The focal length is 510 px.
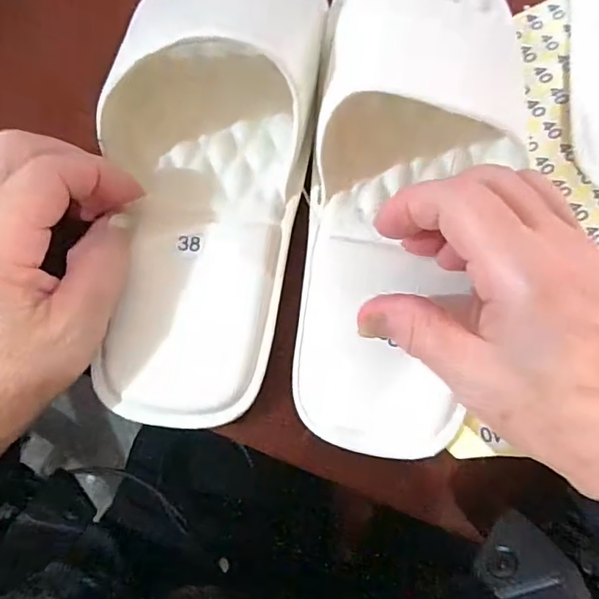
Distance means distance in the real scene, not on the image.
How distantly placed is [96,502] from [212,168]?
0.952 ft

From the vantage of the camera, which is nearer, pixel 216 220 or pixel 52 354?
pixel 52 354

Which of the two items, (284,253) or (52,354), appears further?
(284,253)

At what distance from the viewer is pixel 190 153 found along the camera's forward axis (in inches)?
9.51

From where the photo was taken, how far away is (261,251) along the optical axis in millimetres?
227

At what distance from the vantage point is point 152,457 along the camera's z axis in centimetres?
42.1

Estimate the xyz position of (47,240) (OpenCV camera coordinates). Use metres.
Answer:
(-0.098, -0.022, 0.204)

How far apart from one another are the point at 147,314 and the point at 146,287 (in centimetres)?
1.2

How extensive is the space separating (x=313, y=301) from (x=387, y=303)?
0.043 metres

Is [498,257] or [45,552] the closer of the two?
[498,257]

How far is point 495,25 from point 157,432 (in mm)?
366

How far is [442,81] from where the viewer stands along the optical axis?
0.720 ft

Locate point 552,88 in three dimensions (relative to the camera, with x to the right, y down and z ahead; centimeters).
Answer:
(12.7, -10.6, 26.1)

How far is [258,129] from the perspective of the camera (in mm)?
244

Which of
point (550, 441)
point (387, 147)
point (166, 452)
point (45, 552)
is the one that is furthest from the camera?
point (166, 452)

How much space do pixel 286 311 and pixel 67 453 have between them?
0.256 meters

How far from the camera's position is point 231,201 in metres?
0.233

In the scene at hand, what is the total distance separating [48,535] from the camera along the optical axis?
36.7 cm

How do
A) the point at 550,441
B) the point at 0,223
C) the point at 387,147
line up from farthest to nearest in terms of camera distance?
the point at 387,147, the point at 0,223, the point at 550,441

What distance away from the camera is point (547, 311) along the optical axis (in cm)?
15.7

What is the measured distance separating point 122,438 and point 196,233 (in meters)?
0.249

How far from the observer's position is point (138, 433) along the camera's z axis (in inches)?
16.44

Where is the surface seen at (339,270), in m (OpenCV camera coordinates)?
(0.018, -0.013, 0.233)
